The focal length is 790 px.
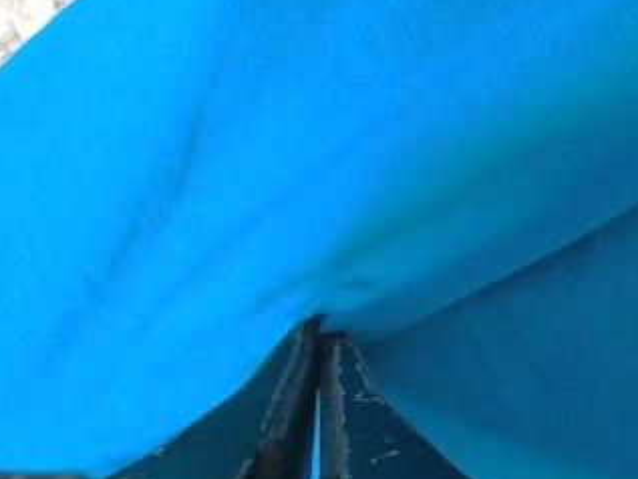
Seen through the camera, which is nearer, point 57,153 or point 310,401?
point 310,401

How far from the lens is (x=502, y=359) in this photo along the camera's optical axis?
0.140 meters

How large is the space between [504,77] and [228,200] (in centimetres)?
5.5

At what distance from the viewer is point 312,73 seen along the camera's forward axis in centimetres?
13.6

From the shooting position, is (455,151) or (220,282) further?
(220,282)

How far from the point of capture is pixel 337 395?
0.351 feet

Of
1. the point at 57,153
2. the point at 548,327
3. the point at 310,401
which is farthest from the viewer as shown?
the point at 57,153

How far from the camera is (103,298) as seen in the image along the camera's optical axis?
16.2 cm

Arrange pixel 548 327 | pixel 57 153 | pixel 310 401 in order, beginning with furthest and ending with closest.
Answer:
pixel 57 153, pixel 548 327, pixel 310 401

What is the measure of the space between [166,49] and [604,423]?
0.336 ft

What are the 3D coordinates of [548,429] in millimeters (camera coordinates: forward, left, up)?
(140, -41, -34)

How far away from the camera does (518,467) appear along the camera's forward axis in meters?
0.143

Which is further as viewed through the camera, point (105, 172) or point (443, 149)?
point (105, 172)

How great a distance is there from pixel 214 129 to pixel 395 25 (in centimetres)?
3.8

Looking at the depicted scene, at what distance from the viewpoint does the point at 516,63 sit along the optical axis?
0.405 feet

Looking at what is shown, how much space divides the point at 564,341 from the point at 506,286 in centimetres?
1.4

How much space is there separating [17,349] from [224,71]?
0.080 meters

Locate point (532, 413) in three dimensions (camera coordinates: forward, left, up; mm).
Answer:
(140, -39, -31)

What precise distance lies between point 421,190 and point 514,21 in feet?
0.101

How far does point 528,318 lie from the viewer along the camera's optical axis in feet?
0.448

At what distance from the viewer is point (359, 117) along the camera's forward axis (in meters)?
0.136

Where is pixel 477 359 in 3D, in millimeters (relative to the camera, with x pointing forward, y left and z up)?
(141, -29, -22)

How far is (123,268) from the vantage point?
15.9 cm
